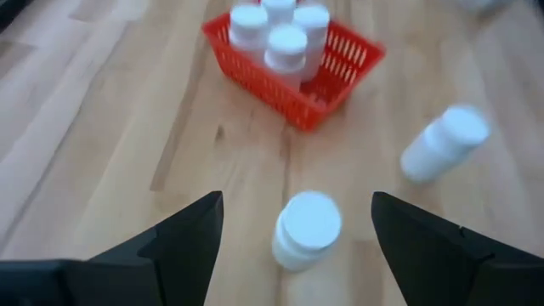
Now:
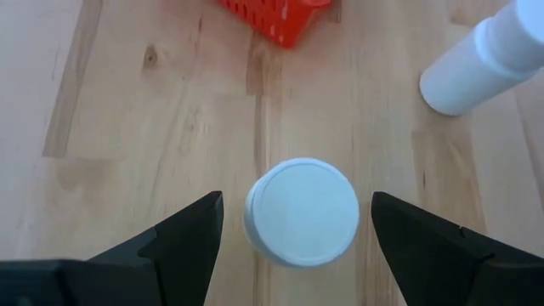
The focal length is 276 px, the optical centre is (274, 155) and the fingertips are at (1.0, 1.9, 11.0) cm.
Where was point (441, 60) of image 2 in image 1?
[412, 144]
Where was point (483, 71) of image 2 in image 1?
[433, 154]
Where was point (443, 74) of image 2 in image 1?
[412, 153]
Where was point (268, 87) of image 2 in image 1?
[293, 157]
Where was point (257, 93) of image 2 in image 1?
[286, 161]
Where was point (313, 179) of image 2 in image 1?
[317, 204]
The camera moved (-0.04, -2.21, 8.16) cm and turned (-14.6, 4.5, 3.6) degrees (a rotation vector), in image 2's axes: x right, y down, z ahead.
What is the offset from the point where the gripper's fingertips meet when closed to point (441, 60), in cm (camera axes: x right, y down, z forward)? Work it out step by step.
In image 1: (412, 144)
Lens distortion: small
Without the rotation = (412, 144) rotated by (14.6, -4.5, -3.6) degrees = (388, 65)
Shift in x = 388 - 441 = -53 px
Pixels from centre = 388 - 274 = 114 px
Depth = (focal length × move right - pixels from centre × move ahead) / shift = (276 × (-0.04) - 114 × 8.16) / (-53) = (-11.04 - 930.24) / (-53) = -941.28 / (-53) = 17.8 cm
Right of the camera = (x - centre x) × depth / focal length = (441 - 274) × 17.8 / 276 = 10.8 cm
Down from the camera = (y - centre y) × depth / focal length = (60 - 155) × 17.8 / 276 = -6.1 cm
Offset = (right, down, depth) - fingertips = (10.8, -6.1, 17.8) - (1.0, 1.9, 11.0) = (9.8, -8.0, 6.8) cm
Between the fingers? no
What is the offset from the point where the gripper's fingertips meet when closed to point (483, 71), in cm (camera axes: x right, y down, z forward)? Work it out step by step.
In image 1: (433, 154)
Lens distortion: small
Without the rotation = (433, 154) rotated by (14.6, -4.5, -3.6) degrees = (408, 74)
Shift in x = 408 - 483 = -75 px
Pixels from centre = 408 - 274 = 134 px
Depth = (focal length × move right - pixels from centre × move ahead) / shift = (276 × (-0.04) - 134 × 8.16) / (-75) = (-11.04 - 1093.44) / (-75) = -1104.48 / (-75) = 14.7 cm
Right of the camera ≈ 11.3 cm
Down from the camera ≈ -4.5 cm
Offset = (right, down, depth) - fingertips = (11.3, -4.5, 14.7) - (1.0, 1.9, 11.0) = (10.3, -6.4, 3.7) cm
Between the fingers? no
